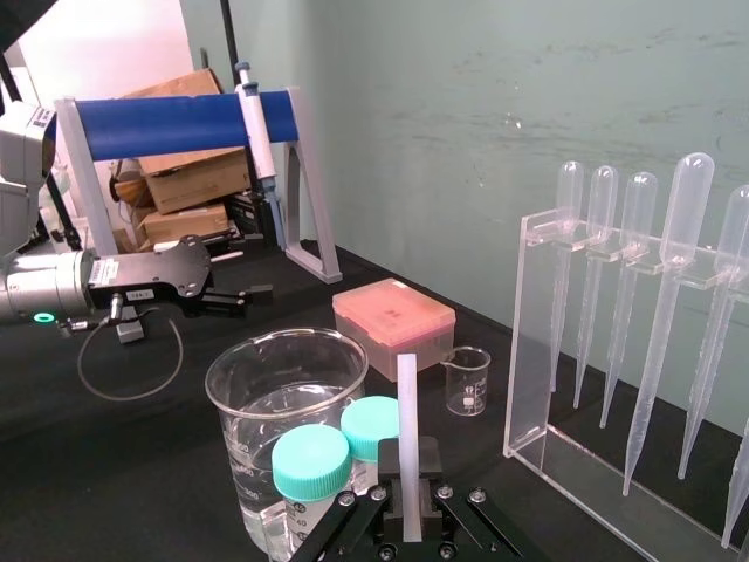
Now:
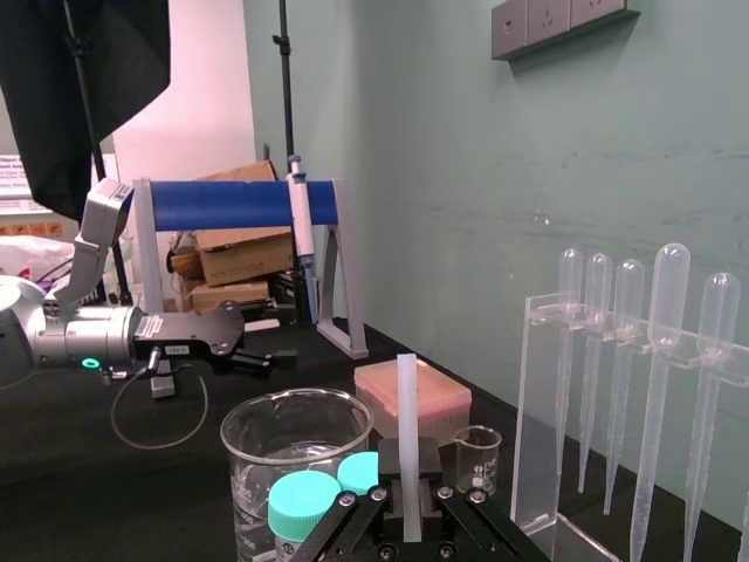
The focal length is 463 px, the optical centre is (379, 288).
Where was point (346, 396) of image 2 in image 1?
[337, 334]
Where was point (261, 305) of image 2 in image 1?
[225, 236]
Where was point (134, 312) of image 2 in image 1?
[83, 256]
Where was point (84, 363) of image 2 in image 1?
[37, 318]
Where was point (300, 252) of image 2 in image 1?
[260, 174]
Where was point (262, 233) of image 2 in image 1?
[213, 153]
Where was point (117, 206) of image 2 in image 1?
[39, 136]
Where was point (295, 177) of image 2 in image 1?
[246, 88]
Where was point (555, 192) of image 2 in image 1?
[527, 92]
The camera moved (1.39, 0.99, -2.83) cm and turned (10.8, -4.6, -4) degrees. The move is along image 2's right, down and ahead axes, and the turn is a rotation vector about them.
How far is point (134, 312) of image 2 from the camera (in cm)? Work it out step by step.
In image 1: (83, 256)
Lens distortion: small
Corrected for the turn = (83, 256) rotated by (-10.8, 4.6, 4) degrees = (133, 325)
Shift in y = 325 − 312 = 13 px
Pixels from centre = 325 − 288 = 37 px
Depth = (focal length × move down − pixels from centre × move ahead) ÷ shift = (463 × 0.99 − 37 × (-2.83)) ÷ 13 = (458.37 − (-104.71)) ÷ 13 = 563.08 ÷ 13 = 43.3 cm
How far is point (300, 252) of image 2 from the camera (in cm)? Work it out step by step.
In image 1: (260, 174)
Lens distortion: small
Corrected for the turn = (260, 174) rotated by (-10.8, 4.6, 4) degrees = (307, 258)
Shift in x = 307 − 300 = 7 px, too small to triangulate
Depth by eye ≈ 66.5 cm
